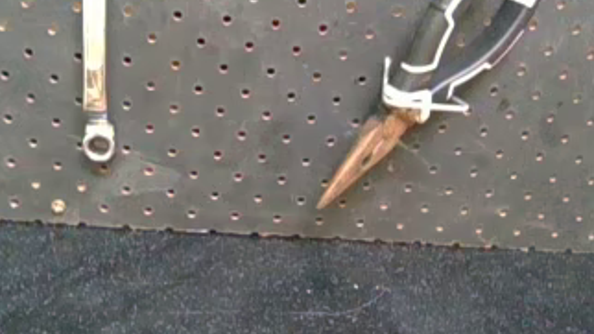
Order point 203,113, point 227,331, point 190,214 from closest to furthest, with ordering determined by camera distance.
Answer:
point 227,331
point 203,113
point 190,214

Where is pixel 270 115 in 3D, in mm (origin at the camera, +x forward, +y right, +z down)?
(348, -16, -30)

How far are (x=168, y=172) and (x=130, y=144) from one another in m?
0.03

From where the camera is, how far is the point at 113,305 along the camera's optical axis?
0.32 metres

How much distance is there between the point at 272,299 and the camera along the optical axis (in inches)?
13.21

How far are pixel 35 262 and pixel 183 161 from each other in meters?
0.10

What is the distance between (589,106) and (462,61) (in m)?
0.09

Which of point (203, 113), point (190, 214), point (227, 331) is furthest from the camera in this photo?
point (190, 214)

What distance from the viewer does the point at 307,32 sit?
1.073 feet

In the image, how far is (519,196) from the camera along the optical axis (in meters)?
0.39

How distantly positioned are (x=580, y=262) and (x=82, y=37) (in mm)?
341

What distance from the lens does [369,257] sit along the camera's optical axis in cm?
37.9

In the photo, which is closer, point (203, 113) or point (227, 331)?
point (227, 331)

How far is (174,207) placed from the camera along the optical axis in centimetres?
36.6

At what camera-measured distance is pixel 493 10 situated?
33.1cm

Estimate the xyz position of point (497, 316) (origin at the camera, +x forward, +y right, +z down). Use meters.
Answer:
(0.348, 0.115, 0.086)

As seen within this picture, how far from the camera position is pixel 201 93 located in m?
0.34

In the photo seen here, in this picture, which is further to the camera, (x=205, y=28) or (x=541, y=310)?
(x=541, y=310)

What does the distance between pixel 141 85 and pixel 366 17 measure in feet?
0.43

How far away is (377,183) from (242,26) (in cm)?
12.8

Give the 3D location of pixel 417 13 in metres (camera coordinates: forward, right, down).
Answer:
(0.328, 0.066, -0.084)

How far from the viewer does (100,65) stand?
0.32 m

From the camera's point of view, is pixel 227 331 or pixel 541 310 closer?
pixel 227 331
